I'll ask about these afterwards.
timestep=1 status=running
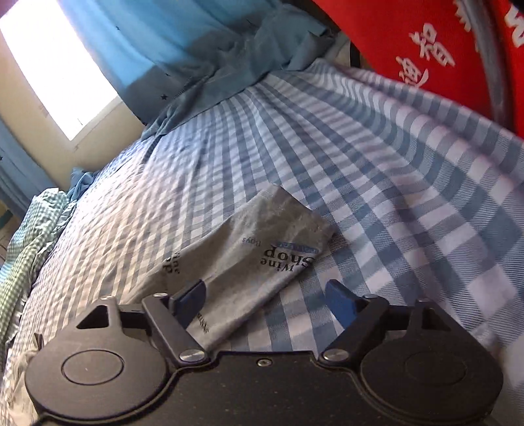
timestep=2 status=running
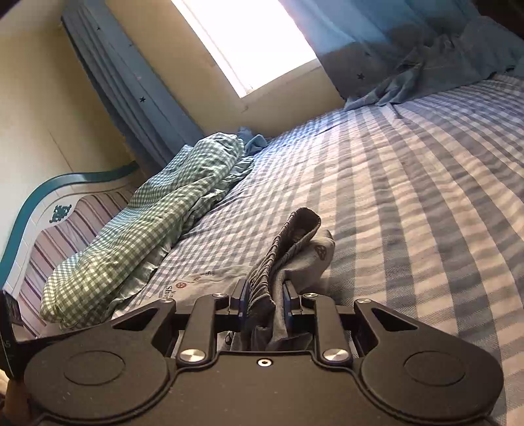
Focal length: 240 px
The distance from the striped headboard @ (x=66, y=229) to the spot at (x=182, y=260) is 91.9 centimetres.
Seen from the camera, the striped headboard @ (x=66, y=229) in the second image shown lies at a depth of 94.8 centimetres.
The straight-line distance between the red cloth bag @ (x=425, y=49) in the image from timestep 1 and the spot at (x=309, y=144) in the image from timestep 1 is 18.7 centimetres.
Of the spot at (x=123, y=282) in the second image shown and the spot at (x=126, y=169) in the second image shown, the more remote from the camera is the spot at (x=126, y=169) in the second image shown.
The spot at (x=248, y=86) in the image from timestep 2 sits 121.3 centimetres from the camera.
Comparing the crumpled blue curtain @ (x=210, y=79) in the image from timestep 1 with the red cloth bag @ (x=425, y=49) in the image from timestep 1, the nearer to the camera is the red cloth bag.
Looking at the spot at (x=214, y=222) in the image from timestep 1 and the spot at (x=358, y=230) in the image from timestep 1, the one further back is the spot at (x=214, y=222) in the image from timestep 1.
